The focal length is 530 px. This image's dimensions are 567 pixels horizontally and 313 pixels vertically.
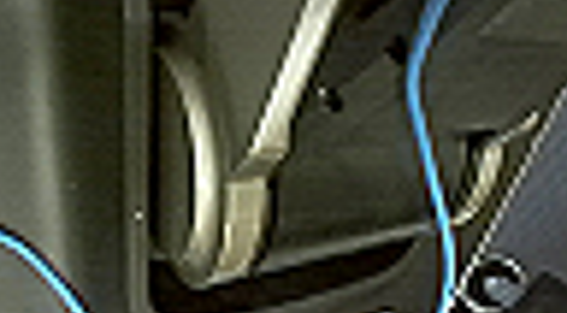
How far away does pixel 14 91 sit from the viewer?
0.835 ft

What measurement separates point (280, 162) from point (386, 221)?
8.9 centimetres

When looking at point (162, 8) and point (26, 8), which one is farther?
point (162, 8)

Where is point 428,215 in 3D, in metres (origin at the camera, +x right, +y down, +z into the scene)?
(0.082, 0.033, 0.292)

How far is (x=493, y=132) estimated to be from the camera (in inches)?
10.65

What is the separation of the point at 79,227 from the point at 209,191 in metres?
0.092

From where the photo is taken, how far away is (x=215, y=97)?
0.215m

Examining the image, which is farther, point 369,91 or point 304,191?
point 304,191

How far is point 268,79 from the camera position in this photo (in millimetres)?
190

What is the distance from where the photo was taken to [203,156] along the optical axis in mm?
217

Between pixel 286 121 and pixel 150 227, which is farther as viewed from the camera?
pixel 150 227

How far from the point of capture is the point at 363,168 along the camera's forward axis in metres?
0.253

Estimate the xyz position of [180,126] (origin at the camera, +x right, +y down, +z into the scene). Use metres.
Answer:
(-0.043, -0.012, 0.231)

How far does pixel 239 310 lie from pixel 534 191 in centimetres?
99.9

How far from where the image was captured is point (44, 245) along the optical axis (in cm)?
27.3

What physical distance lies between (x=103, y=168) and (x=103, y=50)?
0.055 meters

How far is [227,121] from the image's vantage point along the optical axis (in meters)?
0.208

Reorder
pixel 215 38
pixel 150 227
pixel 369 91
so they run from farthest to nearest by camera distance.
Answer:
pixel 150 227 > pixel 215 38 > pixel 369 91

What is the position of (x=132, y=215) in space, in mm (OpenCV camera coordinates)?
(-71, 28, 257)

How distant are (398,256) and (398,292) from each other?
2.35 inches

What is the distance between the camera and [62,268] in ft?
0.910

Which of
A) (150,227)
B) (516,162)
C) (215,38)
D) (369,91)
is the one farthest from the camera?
(516,162)

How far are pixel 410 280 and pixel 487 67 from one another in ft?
0.899
